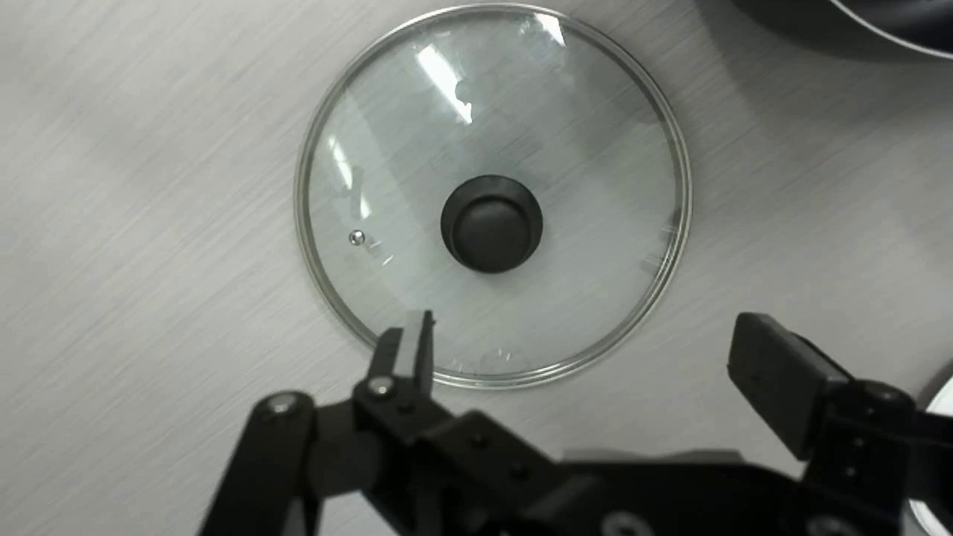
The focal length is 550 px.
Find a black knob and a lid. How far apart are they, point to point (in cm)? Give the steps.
Black knob: pixel (491, 218), depth ≈ 29.3 cm
Lid: pixel (494, 187), depth ≈ 30.2 cm
Difference in the image plane ≈ 1.8 cm
Depth difference = 30.2 - 29.3 = 0.9 cm
Total distance = √(difference in the image plane² + depth difference²) = √(1.8² + 0.9²) = 2.0 cm
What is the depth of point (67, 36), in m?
0.33
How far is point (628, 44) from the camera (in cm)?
31.7
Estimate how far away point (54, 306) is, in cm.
39.6
